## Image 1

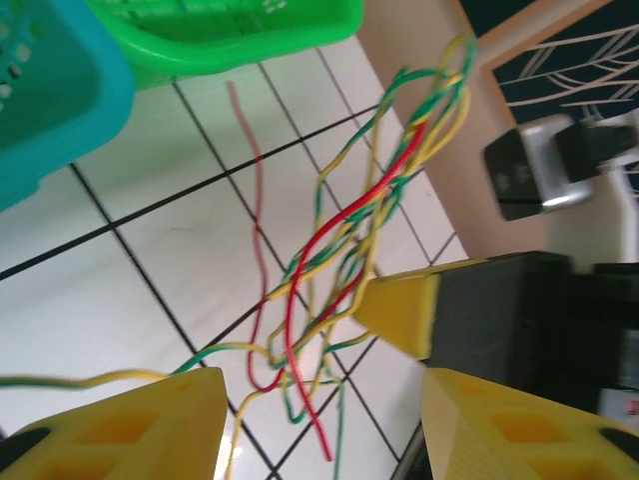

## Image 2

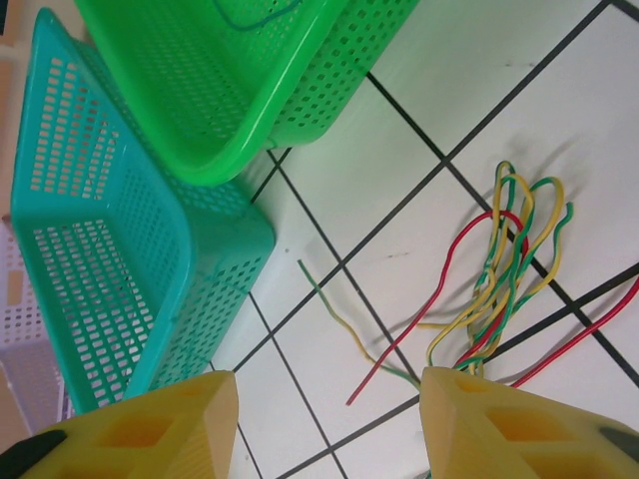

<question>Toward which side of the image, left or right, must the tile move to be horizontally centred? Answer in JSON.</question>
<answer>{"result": "left"}</answer>
